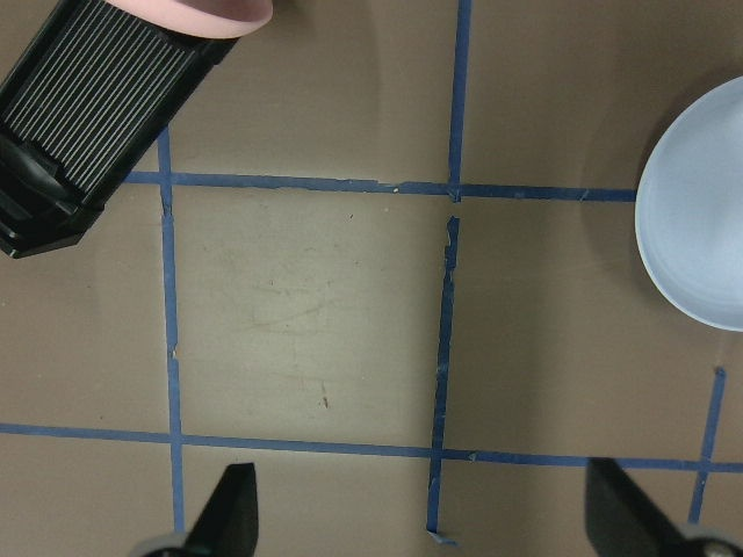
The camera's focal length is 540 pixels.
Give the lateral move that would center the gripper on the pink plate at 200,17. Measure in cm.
11.0 to the left
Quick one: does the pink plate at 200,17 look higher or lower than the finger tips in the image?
higher
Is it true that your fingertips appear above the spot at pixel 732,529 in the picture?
yes
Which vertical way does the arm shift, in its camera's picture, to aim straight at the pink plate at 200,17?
up
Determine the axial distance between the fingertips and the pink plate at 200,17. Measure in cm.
15.7
